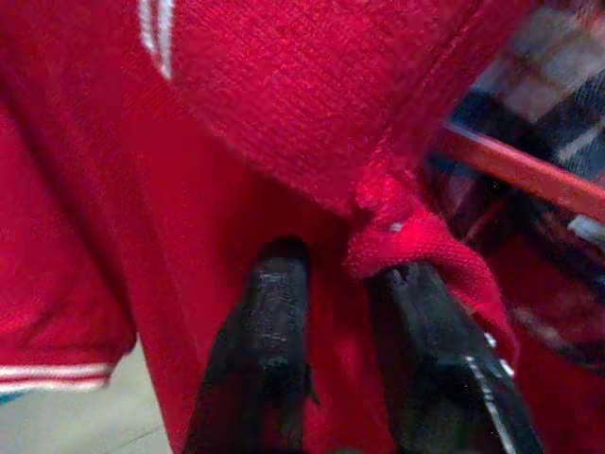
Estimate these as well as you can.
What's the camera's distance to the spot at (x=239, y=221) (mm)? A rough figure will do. approximately 112 mm
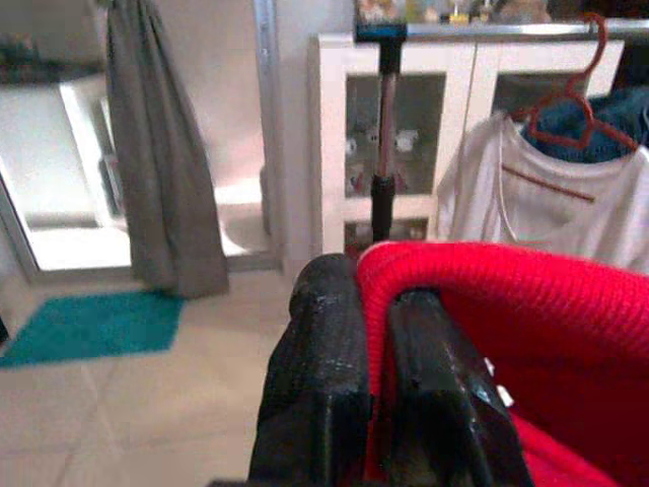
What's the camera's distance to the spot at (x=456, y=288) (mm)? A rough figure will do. approximately 72 mm
